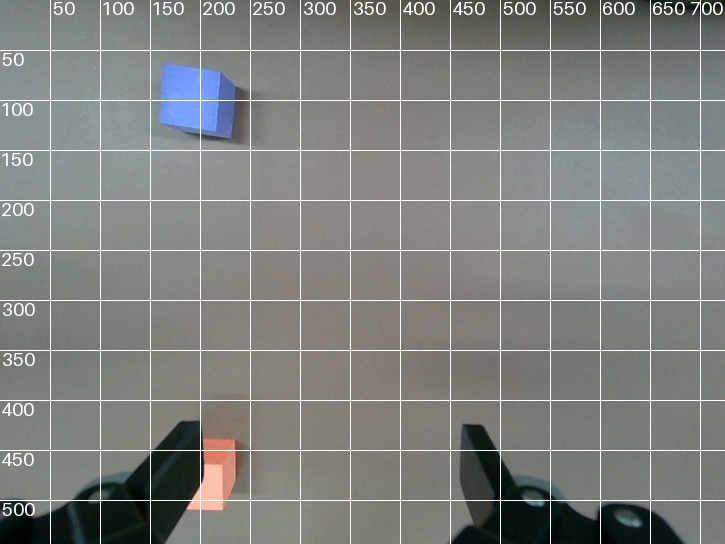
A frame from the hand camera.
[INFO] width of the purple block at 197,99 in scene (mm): 77
